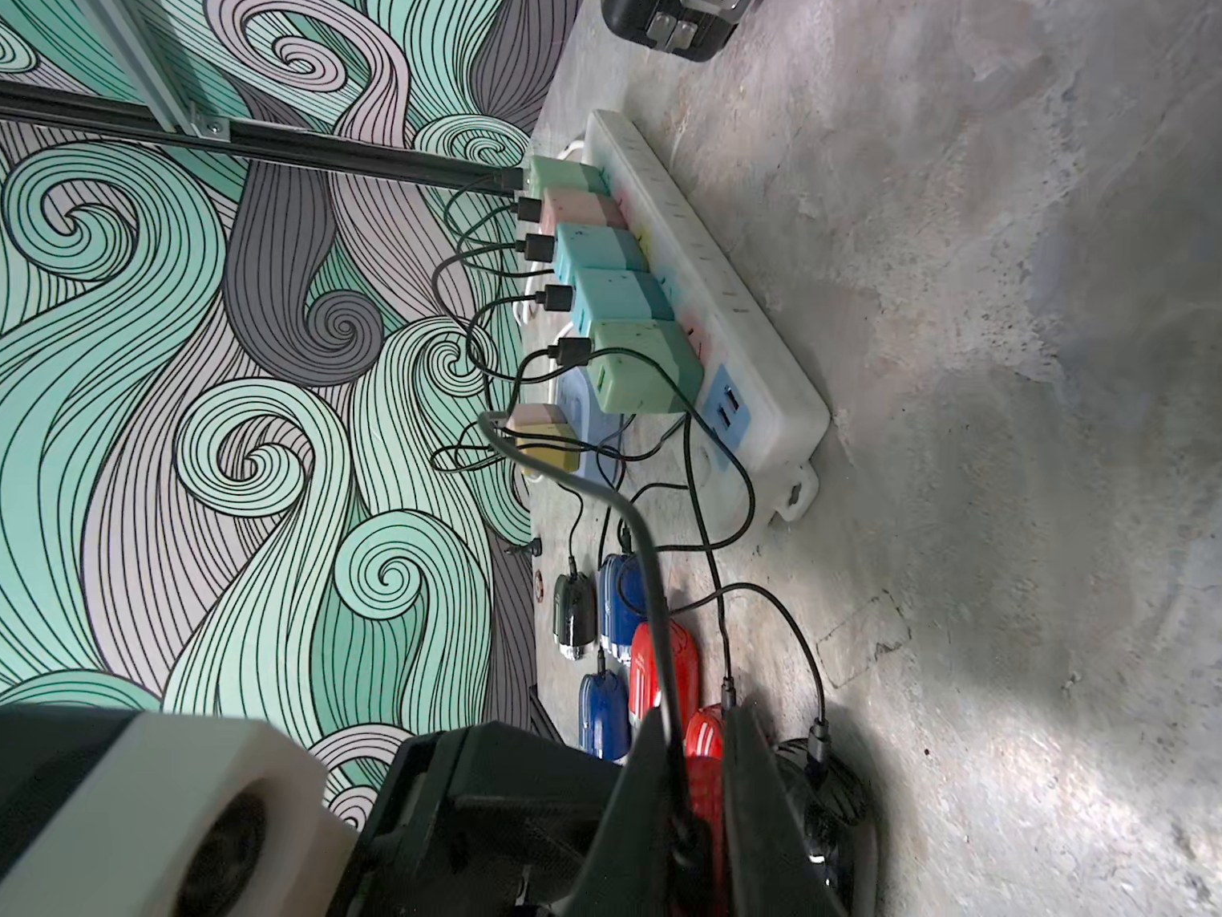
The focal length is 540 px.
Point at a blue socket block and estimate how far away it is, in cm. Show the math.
Position in the image: (592, 246)
Edges: (554, 255), (642, 255)
Apparent size = 642 - 554 = 88 px
Actual size ≈ 4.8 cm
Distance from the camera = focal length · actual size / apparent size = 540 · 4.8 / 88 = 29.5 cm
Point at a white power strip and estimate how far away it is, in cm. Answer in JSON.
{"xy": [758, 400], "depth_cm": 21.9}
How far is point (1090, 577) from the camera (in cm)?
14.0
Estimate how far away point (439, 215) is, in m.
0.774
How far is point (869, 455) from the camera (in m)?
0.204
